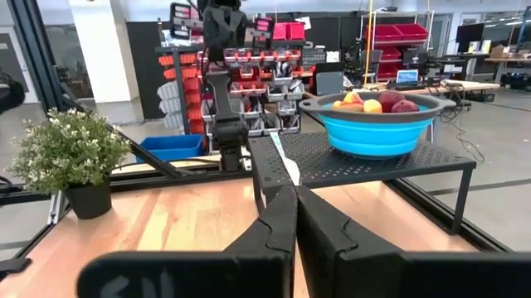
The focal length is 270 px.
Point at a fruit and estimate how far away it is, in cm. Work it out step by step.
Location: (401, 106)
Edges: (393, 105), (417, 105)
Span in pixels = 417 - 393 = 24 px
Actual span ~ 3.8 cm
Distance from the camera = focal length * actual span / span in pixels = 270 * 3.8 / 24 = 42.8 cm
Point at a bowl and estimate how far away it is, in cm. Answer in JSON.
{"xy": [380, 136], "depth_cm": 37.9}
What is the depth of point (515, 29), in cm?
481.1
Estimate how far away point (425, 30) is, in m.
4.72
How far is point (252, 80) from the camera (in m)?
2.33
